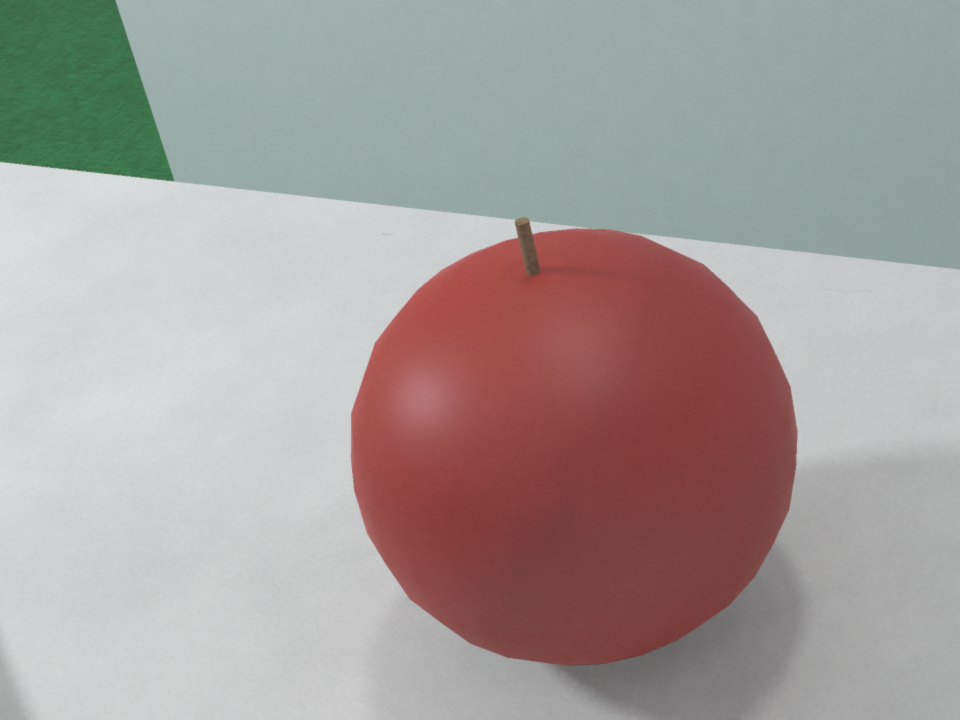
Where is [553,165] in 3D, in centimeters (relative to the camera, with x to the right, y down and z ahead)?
(3.4, -8.9, 96.0)

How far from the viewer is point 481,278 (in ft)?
1.187

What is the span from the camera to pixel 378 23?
3.166ft

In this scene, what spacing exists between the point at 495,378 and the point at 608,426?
21 millimetres

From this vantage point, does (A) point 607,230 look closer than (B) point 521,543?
No

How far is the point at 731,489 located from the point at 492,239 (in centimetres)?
18.8

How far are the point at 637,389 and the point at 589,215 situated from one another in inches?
24.77

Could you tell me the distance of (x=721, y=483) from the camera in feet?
1.135

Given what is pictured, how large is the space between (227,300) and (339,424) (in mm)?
72

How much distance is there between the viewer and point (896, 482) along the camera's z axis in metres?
0.409

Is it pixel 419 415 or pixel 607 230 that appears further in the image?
pixel 607 230

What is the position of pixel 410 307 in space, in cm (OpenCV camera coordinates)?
(-1.2, -0.9, 36.9)

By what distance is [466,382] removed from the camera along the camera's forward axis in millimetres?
346

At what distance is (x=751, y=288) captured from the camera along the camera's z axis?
479mm

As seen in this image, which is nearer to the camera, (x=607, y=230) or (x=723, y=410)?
(x=723, y=410)

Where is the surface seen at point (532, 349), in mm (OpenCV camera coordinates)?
(9, -2, 344)

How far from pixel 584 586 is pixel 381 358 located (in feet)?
0.181

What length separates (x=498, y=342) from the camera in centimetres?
34.7

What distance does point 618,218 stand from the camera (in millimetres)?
958

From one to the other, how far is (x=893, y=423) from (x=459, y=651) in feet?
0.337

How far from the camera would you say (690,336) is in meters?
0.349
